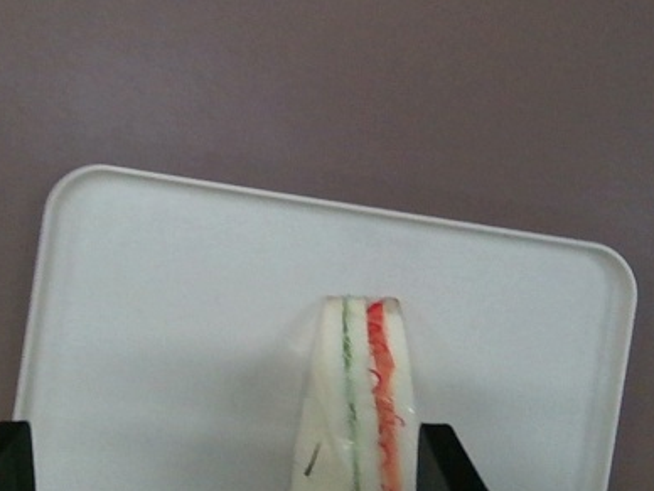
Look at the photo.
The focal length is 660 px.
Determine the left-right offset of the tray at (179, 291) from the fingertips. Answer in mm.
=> 49mm left, approximately.
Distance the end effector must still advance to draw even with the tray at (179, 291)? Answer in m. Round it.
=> Roughly 0.24m.
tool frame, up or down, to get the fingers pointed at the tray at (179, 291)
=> Shift down.
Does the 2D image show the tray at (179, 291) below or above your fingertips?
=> In the 2D image, the tray at (179, 291) is above the fingertips.
